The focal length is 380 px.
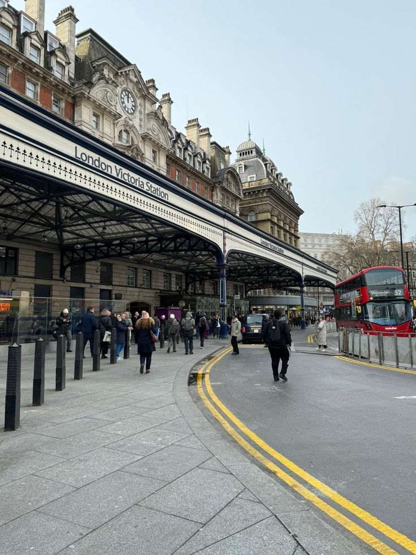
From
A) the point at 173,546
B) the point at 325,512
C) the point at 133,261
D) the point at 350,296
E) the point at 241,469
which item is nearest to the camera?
the point at 173,546

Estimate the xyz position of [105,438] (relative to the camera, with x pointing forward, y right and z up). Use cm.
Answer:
(496, -134, -211)

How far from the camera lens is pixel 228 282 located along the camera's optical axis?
5106 cm

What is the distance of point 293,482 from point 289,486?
0.09m

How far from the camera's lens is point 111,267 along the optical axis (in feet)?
99.8

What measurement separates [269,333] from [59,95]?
2320 centimetres

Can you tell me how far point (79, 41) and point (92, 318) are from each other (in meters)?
26.0

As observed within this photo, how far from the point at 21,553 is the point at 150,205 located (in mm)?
16247

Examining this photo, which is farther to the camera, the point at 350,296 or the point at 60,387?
the point at 350,296

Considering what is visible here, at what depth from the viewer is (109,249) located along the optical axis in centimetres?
2784

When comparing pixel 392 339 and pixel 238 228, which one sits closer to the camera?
pixel 392 339

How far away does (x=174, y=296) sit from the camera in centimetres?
3272

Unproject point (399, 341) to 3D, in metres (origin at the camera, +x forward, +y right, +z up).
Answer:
(13.01, 6.60, -2.20)

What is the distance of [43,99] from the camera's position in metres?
23.7

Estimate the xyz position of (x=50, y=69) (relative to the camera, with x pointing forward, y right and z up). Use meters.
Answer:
(24.39, -10.18, 13.40)

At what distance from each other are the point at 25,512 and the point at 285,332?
7208 mm

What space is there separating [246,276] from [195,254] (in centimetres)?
1809

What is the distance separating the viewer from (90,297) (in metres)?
27.9

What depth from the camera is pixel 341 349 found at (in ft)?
57.3

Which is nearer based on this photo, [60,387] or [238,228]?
[60,387]

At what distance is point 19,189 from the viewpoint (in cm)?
1505

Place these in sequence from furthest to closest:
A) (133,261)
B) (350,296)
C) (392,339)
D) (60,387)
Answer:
(133,261) → (350,296) → (392,339) → (60,387)

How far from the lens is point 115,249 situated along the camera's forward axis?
28.2 m
